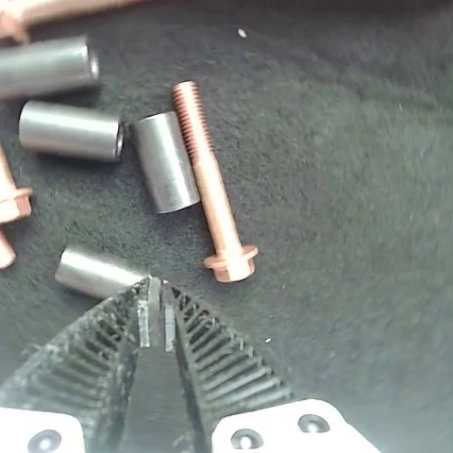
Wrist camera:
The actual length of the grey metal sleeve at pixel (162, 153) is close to 3cm.
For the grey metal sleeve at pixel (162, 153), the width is 2cm.
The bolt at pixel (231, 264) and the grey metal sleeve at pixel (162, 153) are 5cm apart.
